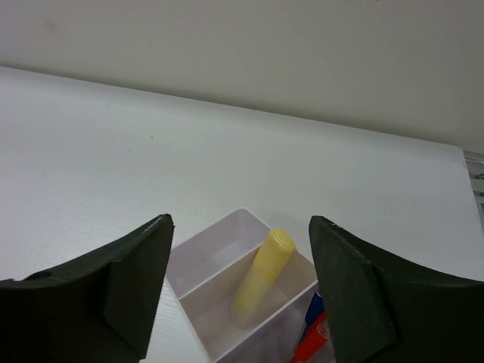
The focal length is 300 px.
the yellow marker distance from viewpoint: 9 inches
